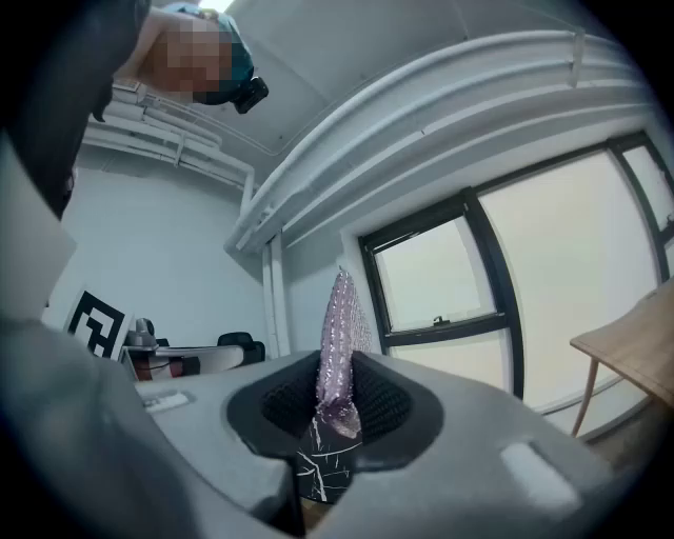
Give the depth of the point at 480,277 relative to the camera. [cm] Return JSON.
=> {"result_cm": 86.7}
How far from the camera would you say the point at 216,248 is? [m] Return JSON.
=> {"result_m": 1.424}
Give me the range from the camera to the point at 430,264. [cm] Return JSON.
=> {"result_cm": 109.5}
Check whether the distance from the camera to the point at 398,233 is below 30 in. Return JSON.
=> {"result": false}
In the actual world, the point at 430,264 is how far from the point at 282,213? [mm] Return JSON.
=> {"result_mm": 1204}
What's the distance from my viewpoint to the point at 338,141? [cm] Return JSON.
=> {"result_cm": 70.1}
